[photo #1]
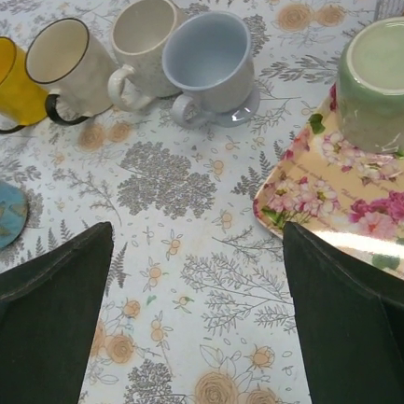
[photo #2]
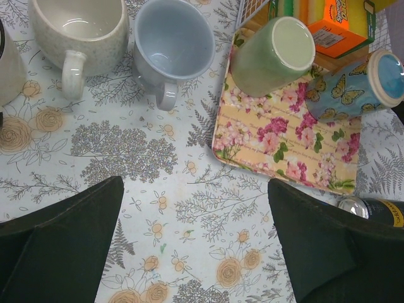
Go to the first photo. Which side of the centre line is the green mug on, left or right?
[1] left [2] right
2

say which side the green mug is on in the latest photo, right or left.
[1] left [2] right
2

